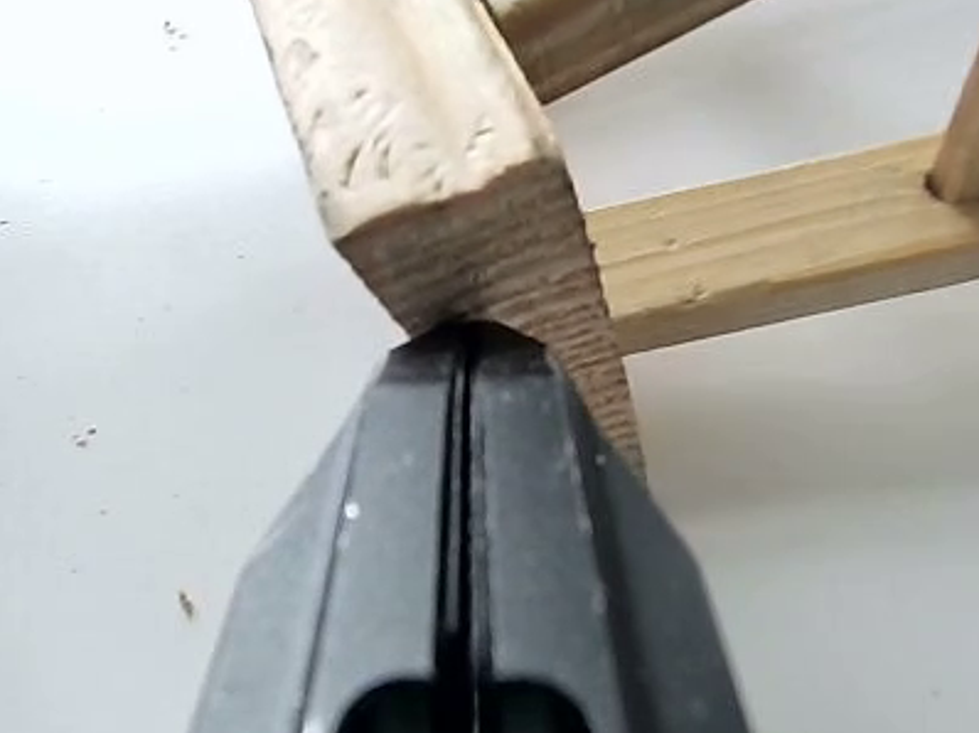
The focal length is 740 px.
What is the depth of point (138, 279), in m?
0.232
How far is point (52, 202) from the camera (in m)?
0.251
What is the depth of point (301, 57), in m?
0.091
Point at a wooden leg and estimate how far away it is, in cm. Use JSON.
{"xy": [436, 166], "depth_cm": 8.0}
